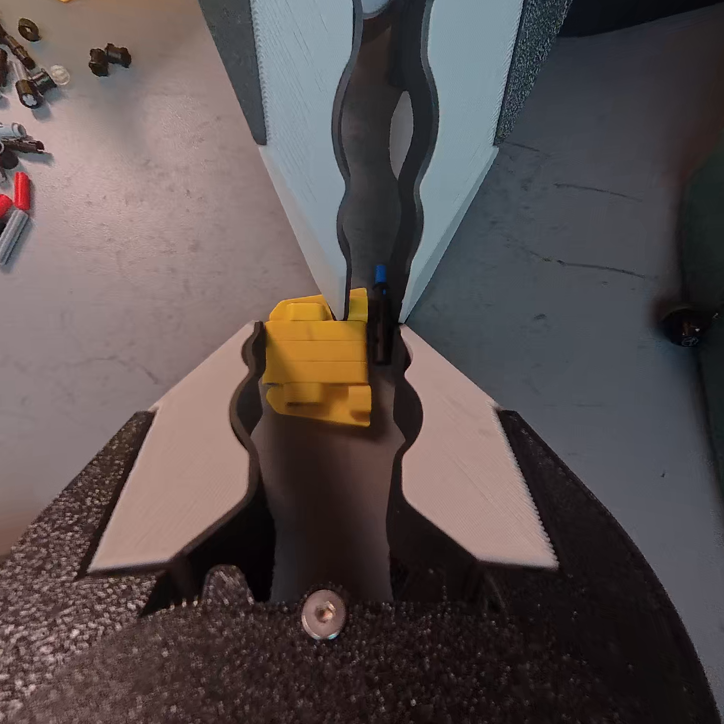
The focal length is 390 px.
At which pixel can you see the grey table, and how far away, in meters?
(122, 305), 0.148 meters

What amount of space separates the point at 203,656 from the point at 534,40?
0.147 meters

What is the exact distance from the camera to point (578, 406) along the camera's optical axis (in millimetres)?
157

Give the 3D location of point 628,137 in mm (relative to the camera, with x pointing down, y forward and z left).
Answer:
(-102, 189, -120)

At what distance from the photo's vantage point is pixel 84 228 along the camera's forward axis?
0.505 ft

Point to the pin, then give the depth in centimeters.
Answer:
[381,320], 14.9 centimeters

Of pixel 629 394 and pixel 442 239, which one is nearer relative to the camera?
pixel 442 239

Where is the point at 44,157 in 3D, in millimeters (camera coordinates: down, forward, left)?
(-88, 159, 138)

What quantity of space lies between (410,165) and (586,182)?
10.3cm

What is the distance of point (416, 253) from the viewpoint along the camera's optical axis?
0.130 meters

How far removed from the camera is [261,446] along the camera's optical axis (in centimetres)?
14.2

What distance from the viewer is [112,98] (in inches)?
6.66

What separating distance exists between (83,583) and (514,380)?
14.5 centimetres

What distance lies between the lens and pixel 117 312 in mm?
148

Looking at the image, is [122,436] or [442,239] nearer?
[122,436]

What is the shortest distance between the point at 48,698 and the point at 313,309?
0.395ft

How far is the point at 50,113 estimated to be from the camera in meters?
0.164

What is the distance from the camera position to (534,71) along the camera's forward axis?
0.357ft
